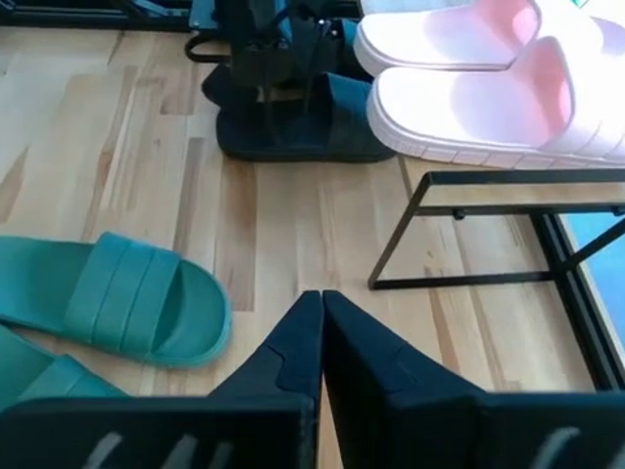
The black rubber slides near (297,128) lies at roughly 51.0 cm from the camera.
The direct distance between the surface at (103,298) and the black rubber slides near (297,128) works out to 29.3 cm.
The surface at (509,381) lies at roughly 40.2 cm from the camera.
